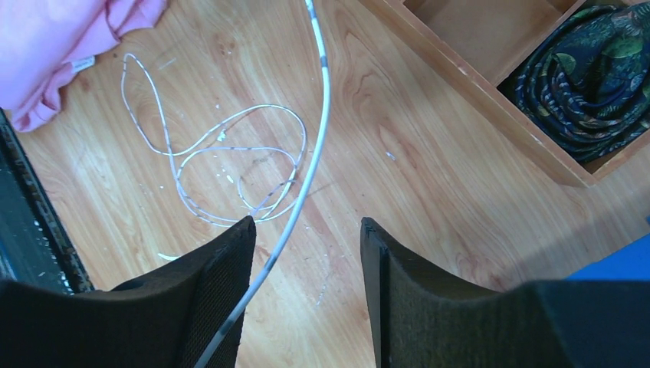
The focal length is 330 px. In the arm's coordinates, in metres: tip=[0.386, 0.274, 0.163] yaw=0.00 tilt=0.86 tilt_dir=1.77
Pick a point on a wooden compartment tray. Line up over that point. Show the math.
Wooden compartment tray: pixel (474, 37)
Spot straight below the gripper: (352, 199)
Offset right in the image ≈ 0.097 m
Offset up in the image ≈ 0.129 m
Image right, in the arm's axes = (cos(yaw), sin(yaw)) = (cos(0.00), sin(0.00)) = (1.000, 0.000)
Image up, in the arm's axes = (-sin(yaw), cos(yaw)) = (0.000, 1.000)
Move = offset right × image right + offset up × image up = 0.097 × (1.000, 0.000) + 0.129 × (0.000, 1.000) = (0.097, 0.129) m
Target = tip + move = (0.386, 0.274) + (0.097, 0.129) = (0.483, 0.403) m
Length of the move = √(0.097² + 0.129²) = 0.161 m
Lined up before moving (within 0.02 m)? 0.161 ≥ 0.02, so no
